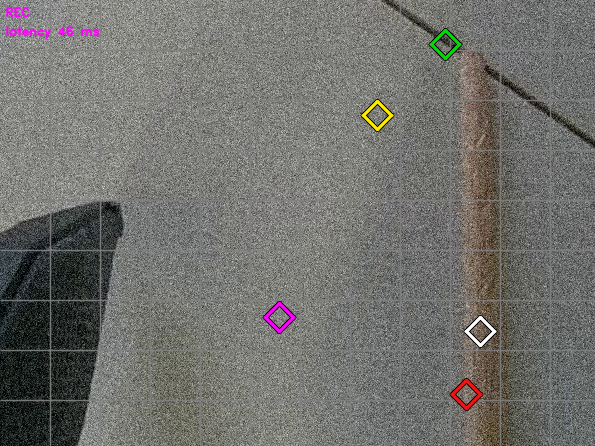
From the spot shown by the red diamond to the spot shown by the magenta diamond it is 33mm.
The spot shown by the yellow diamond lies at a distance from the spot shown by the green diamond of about 20mm.
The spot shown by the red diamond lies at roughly 119mm from the camera.
